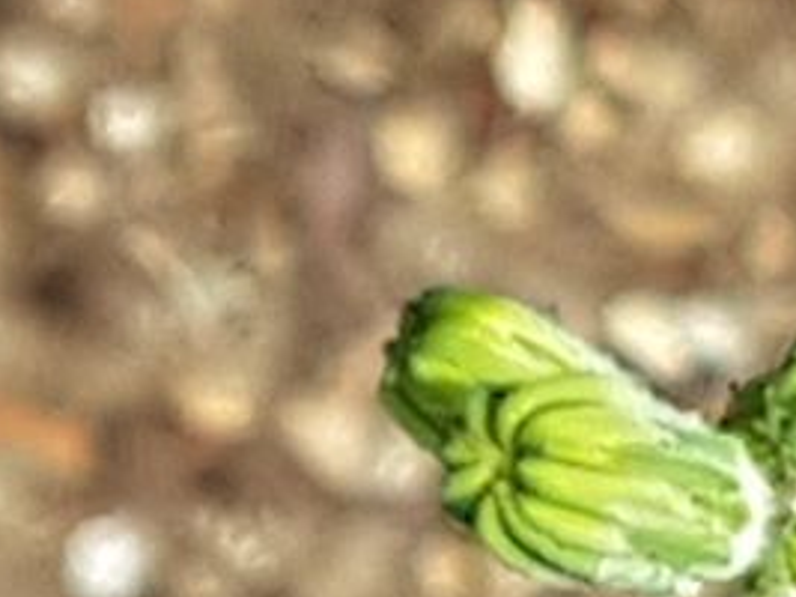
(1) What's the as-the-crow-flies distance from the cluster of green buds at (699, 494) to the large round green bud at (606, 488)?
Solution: 0.4 cm
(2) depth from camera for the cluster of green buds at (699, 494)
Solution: 21.6 cm
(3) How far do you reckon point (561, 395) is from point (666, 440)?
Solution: 0.5 cm
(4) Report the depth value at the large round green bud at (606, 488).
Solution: 21.4 cm
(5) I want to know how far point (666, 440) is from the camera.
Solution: 21.6 cm
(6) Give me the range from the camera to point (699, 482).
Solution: 21.6 cm
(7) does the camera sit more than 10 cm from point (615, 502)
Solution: yep
